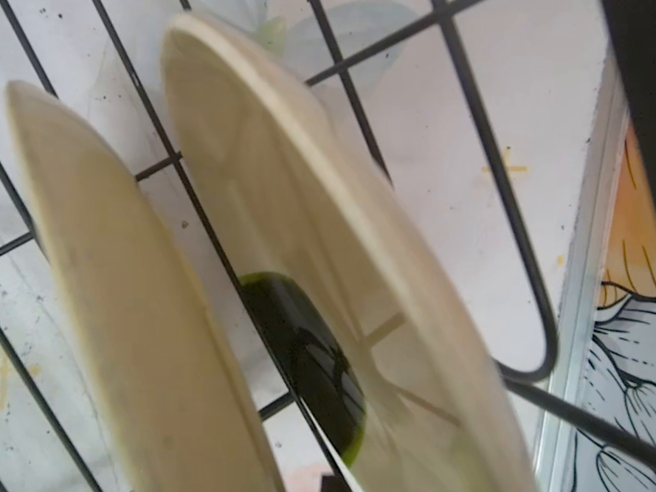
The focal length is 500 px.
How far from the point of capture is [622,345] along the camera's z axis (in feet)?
1.037

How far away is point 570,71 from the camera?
0.805 ft

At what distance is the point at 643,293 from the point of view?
30.5 cm

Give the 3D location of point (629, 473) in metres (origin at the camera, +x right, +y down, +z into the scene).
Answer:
(0.170, 0.121, 0.308)

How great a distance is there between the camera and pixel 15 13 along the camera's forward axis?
163 mm

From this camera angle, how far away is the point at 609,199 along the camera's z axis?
12.74 inches

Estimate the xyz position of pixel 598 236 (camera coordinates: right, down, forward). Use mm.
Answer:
(166, -6, 327)

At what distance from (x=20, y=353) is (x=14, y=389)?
1.3 centimetres

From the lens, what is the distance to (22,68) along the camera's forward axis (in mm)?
167

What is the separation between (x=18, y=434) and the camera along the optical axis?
0.188m

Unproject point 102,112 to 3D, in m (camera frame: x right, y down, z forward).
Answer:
(-0.086, -0.047, 0.179)

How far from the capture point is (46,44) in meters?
0.169

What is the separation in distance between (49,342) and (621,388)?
312 mm

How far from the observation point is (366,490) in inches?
5.86

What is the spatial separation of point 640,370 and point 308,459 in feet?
0.663
